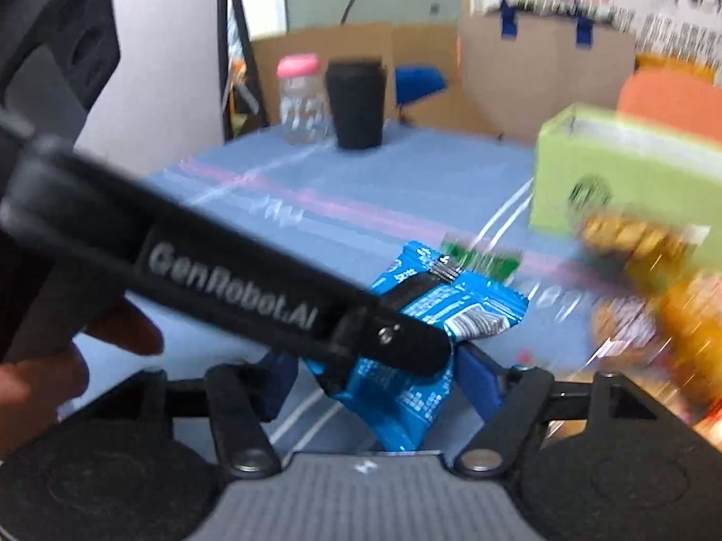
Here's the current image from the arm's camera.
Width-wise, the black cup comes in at 0.073 meters.
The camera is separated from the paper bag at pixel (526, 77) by 0.788 meters.
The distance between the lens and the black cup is 0.474 meters.
